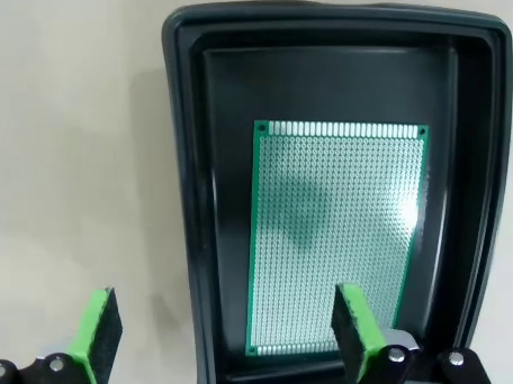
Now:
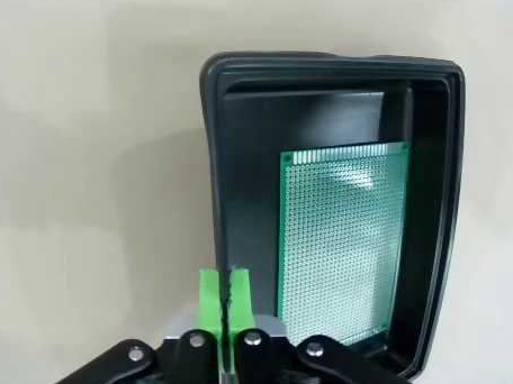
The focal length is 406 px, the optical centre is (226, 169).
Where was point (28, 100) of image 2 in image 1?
[7, 41]
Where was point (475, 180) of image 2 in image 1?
out of view
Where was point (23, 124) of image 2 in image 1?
[2, 66]
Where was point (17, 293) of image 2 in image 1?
[1, 249]
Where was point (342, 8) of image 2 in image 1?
out of view
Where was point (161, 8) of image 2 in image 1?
out of view
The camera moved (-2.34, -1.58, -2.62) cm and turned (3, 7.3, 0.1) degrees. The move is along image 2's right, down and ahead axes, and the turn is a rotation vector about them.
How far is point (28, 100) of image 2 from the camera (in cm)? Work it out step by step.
Same point in image 1: (7, 41)
Lens distortion: too large to triangulate
Estimated depth ~ 16.7 cm
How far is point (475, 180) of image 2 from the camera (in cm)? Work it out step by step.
Same point in image 1: out of view, so can't triangulate
Estimated depth ~ 21.9 cm
